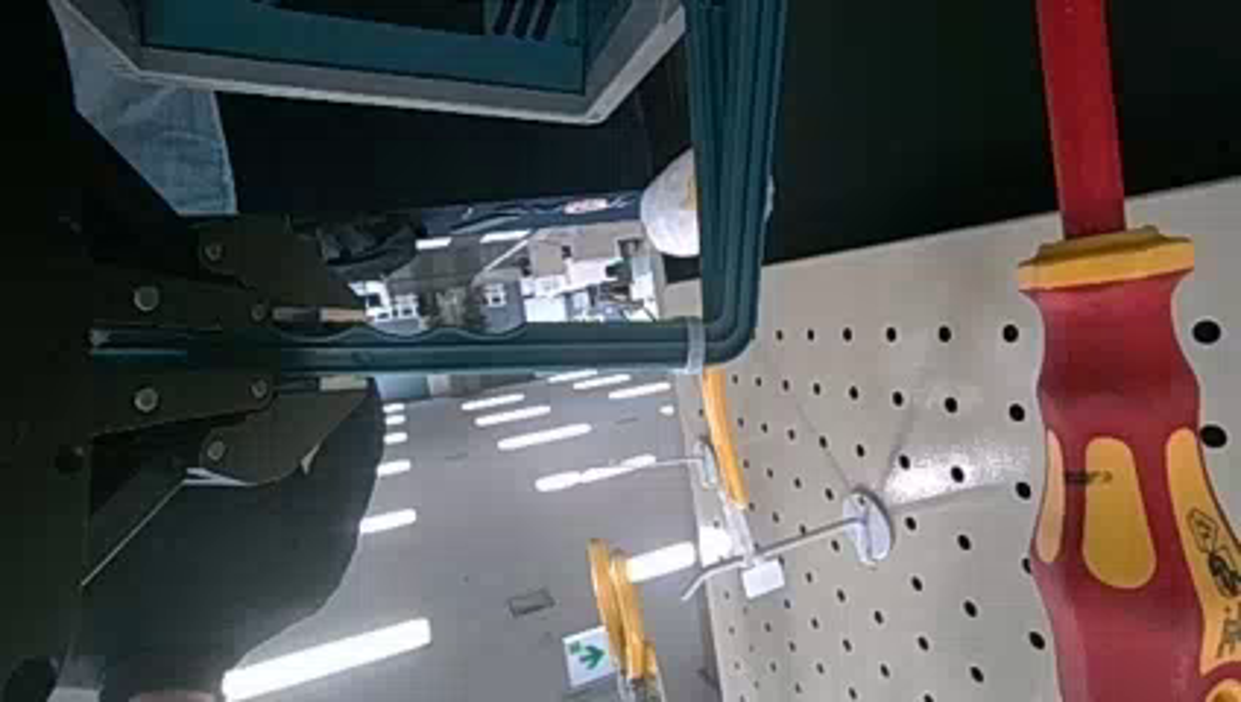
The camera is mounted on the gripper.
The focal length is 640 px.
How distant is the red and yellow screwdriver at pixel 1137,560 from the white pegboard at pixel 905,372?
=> about 17.2 centimeters
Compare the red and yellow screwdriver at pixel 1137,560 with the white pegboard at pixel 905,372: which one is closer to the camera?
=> the red and yellow screwdriver
